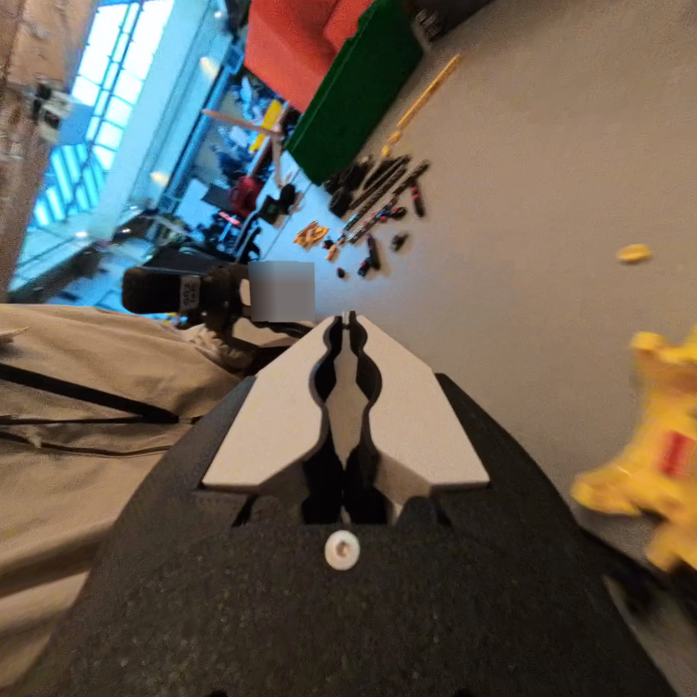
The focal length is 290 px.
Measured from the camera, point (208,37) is 193.1 in away.
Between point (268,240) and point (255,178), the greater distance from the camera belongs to point (255,178).
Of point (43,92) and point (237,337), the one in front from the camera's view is point (237,337).
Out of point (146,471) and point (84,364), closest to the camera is point (146,471).
